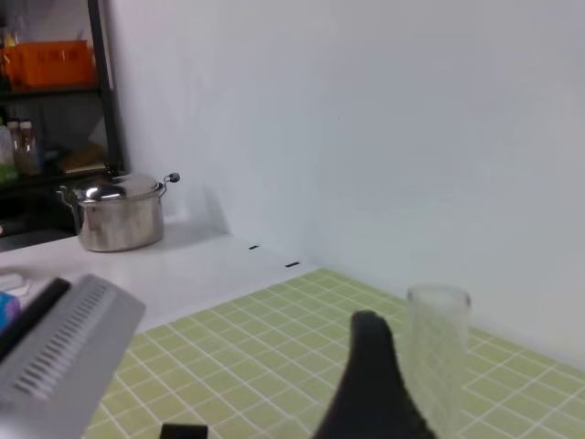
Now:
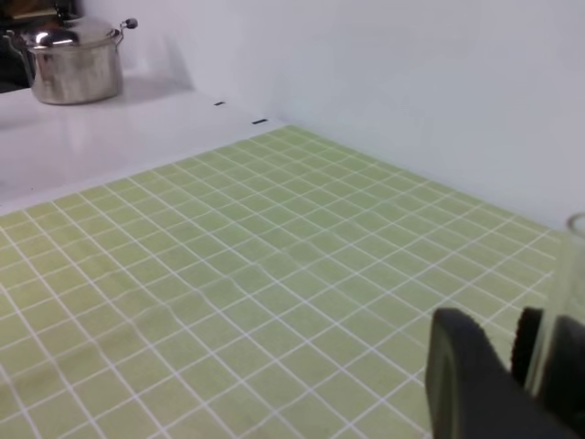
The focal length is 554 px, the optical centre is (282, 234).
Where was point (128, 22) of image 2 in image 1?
[171, 176]
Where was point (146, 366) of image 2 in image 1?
out of view
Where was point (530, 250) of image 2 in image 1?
[577, 401]
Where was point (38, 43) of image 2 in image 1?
[88, 197]
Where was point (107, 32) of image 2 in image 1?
[152, 186]
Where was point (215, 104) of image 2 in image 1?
[249, 248]
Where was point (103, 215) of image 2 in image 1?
[142, 364]
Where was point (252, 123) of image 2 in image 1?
[285, 266]
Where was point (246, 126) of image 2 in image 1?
[279, 269]
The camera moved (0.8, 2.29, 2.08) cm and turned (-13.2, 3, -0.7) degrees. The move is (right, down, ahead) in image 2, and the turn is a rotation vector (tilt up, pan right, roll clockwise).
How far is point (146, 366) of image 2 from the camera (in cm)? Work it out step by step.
Same point in image 1: out of view, so can't triangulate
Depth by eye ≈ 50.6 cm
